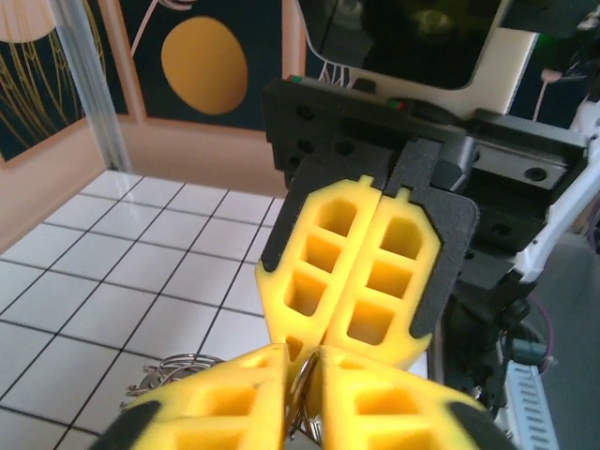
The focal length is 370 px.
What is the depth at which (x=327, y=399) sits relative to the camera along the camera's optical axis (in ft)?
0.221

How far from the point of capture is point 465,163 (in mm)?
104

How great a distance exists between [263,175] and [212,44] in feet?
0.909

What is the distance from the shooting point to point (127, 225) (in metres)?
0.691

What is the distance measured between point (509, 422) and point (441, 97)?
460 mm

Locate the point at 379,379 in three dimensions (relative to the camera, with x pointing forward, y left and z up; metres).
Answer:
(0.072, -0.016, -0.030)

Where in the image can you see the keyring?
[173,368]

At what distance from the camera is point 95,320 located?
1.727 feet

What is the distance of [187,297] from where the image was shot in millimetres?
565

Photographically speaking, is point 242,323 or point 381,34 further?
point 242,323

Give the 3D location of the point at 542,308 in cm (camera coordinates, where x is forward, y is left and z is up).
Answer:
(54.8, -36.4, -12.2)

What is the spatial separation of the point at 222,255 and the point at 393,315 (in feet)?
1.843

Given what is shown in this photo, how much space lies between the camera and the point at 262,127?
760mm

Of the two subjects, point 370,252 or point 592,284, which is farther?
point 592,284

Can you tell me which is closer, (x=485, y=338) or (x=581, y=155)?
(x=581, y=155)

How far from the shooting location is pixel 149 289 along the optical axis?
1.883 ft

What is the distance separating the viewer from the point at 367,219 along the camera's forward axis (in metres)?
0.103

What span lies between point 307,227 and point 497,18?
0.065 meters
